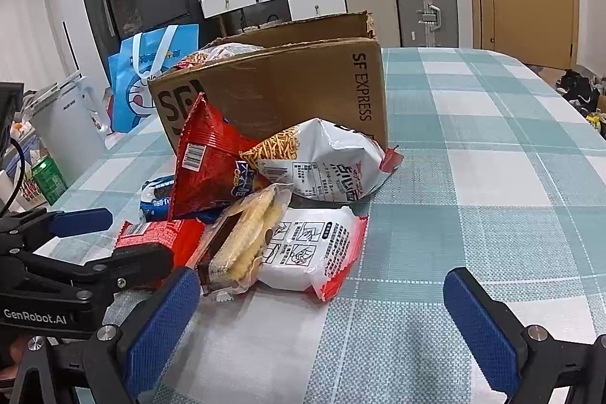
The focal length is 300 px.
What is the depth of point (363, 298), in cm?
16.3
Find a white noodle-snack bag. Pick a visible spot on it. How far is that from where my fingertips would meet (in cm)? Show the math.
Where the fingertips would meet: pixel (324, 269), depth ≈ 12.9 cm
White noodle-snack bag: pixel (314, 246), depth ≈ 16.4 cm
Forward = object depth - fingertip depth = 16.4 - 12.9 = 3.5 cm
Right of the fingertips ≈ -0.5 cm
Down from the fingertips ≈ -0.4 cm
Total distance = √(forward² + right² + down²) = √(3.5² + (-0.5)² + (-0.4)²) = 3.6 cm
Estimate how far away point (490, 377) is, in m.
0.065
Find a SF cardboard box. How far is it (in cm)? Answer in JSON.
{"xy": [320, 67], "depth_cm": 21.3}
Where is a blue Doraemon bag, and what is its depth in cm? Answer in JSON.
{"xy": [148, 54], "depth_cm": 62.8}
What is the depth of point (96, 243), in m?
0.235
